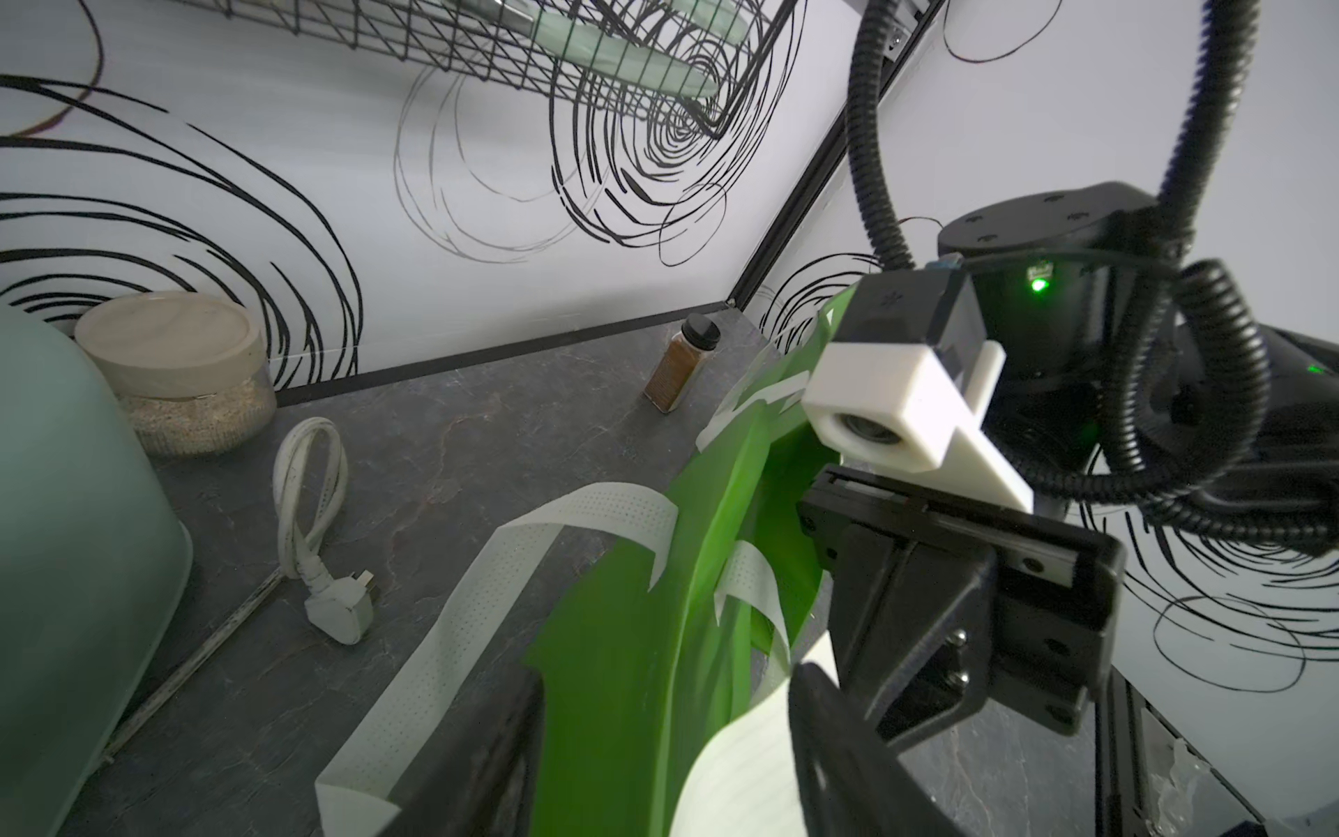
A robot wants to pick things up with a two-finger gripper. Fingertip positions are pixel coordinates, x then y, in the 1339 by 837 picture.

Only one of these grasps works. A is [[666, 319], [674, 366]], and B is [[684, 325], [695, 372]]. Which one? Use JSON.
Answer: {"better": "B", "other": "slips"}

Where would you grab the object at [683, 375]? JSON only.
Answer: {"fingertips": [[659, 326], [716, 377]]}

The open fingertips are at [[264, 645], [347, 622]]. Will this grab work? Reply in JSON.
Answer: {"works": false, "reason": "finger_hits_object"}

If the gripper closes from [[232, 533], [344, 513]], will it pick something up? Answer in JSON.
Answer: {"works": true}

